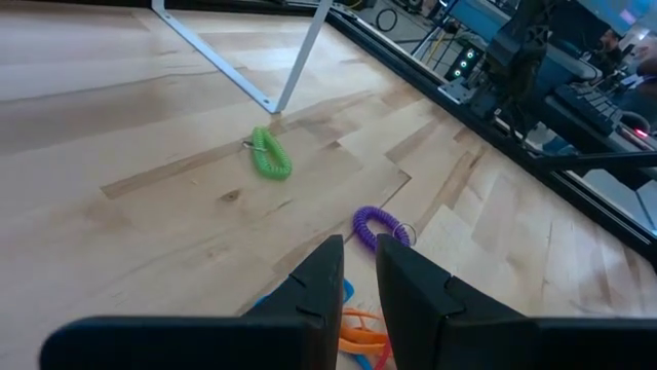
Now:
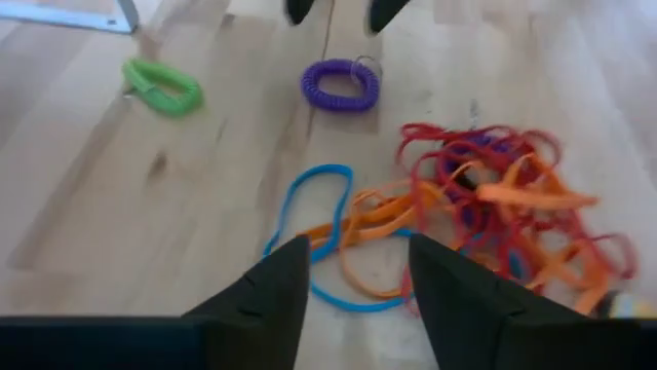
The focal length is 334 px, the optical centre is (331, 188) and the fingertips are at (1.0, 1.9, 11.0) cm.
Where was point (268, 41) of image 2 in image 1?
[350, 174]
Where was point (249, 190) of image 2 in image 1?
[276, 253]
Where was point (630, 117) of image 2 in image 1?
out of view
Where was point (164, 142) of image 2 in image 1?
[245, 185]
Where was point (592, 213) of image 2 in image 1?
out of view
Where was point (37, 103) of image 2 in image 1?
[190, 113]
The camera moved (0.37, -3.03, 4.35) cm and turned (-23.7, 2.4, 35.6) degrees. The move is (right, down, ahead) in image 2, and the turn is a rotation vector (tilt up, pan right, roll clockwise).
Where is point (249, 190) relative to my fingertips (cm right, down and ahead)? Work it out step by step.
In image 1: (276, 253)
Lens distortion: small
Without the rotation = (276, 253) rotated by (23.7, -2.4, -35.6) degrees = (269, 146)
Shift in y = 146 - 190 = -44 px
Pixels from centre = 146 - 188 = -42 px
Depth = (focal length × move down - pixels from centre × move ahead) / shift = (334 × (-3.03) - (-42) × 4.35) / (-44) = (-1012.02 - (-182.7)) / (-44) = -829.32 / (-44) = 18.8 cm
Right of the camera = (x - centre x) × depth / focal length = (249 - 331) × 18.8 / 334 = -4.6 cm
Down from the camera = (y - centre y) × depth / focal length = (190 - 188) × 18.8 / 334 = 0.1 cm
From the fingertips = (right, down, depth) - fingertips = (-4.6, 0.1, 18.8) - (1.0, 1.9, 11.0) = (-5.6, -1.8, 7.8) cm
Between the fingers? no
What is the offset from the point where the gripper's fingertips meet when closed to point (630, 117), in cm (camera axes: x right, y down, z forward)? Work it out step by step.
In image 1: out of view, so can't triangulate
Estimated depth ≈ 23.9 cm
Right of the camera ≈ 21.8 cm
Down from the camera ≈ -5.1 cm
From the fingertips = (right, down, depth) - fingertips = (21.8, -5.1, 23.9) - (1.0, 1.9, 11.0) = (20.8, -7.0, 12.9) cm
Between the fingers? no
